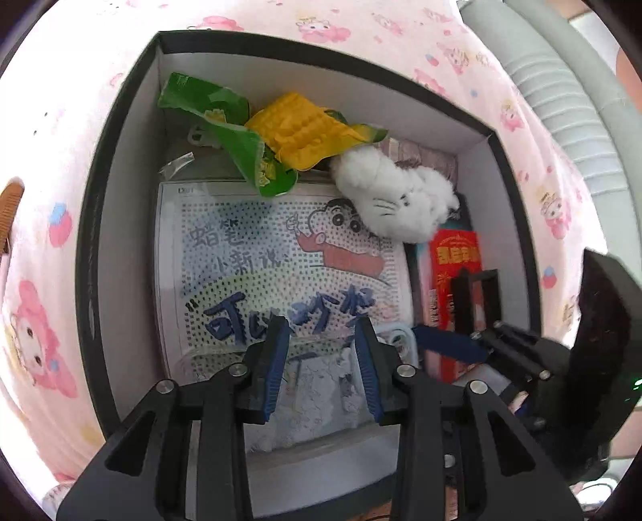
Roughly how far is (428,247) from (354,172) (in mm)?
94

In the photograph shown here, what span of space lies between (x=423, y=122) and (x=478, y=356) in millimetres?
194

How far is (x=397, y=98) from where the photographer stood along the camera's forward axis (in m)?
0.15

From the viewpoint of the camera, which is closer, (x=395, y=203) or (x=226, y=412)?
(x=226, y=412)

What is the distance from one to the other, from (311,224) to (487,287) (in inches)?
7.01

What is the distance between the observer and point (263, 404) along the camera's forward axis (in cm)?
7.1

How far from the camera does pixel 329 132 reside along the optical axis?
140 mm

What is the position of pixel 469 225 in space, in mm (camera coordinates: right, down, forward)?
(162, -44, 228)

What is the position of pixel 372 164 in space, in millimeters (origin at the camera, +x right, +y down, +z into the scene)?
(36, -68, 155)

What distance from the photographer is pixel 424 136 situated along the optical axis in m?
0.20

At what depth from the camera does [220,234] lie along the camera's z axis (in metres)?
0.15

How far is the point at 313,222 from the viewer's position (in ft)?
0.57

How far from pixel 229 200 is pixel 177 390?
0.407 ft

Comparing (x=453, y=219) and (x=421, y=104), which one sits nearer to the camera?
(x=421, y=104)

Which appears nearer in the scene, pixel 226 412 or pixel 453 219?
pixel 226 412

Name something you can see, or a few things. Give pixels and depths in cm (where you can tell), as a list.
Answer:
- crumpled green-and-yellow snack wrapper (253, 136)
- fluffy white plush (395, 198): 16.4 cm
- pink cartoon-print sheet (59, 225)

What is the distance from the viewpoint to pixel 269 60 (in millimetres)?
107

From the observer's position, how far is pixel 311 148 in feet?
0.47
